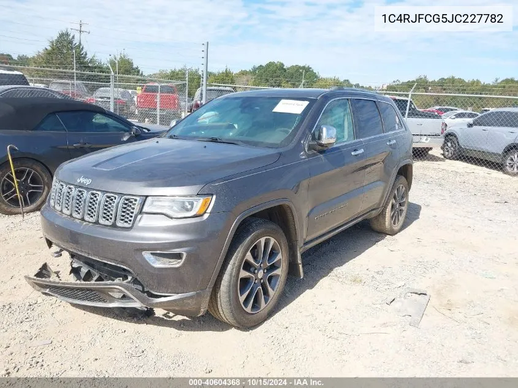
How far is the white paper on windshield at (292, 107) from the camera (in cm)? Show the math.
Edge pixels: (272, 111), (309, 102)
Actual size ~ 35.9 cm
Size in pixels = sqrt((309 - 272)**2 + (111 - 102)**2) = 38 px
Focal length ~ 420 px
Distance = focal length * actual size / size in pixels = 420 * 35.9 / 38 = 396.8 cm
